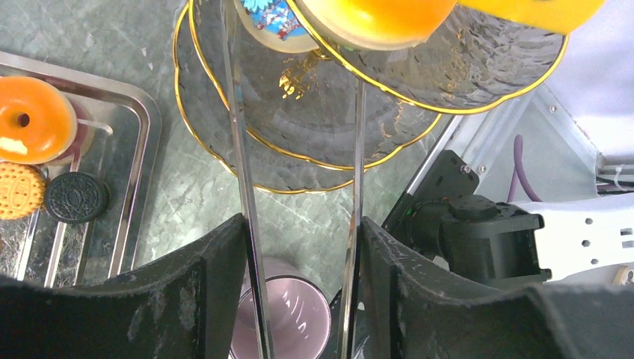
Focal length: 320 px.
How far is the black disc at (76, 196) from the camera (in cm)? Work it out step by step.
Real size ≈ 4.5 cm
Endpoints: (76, 172), (76, 223)
Apparent size = 223 - 172 = 51 px
Distance from the camera = focal length · real size / apparent size = 320 · 4.5 / 51 = 28.2 cm
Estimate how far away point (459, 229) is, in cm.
28.1
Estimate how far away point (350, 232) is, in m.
0.38
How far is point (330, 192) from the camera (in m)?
0.37
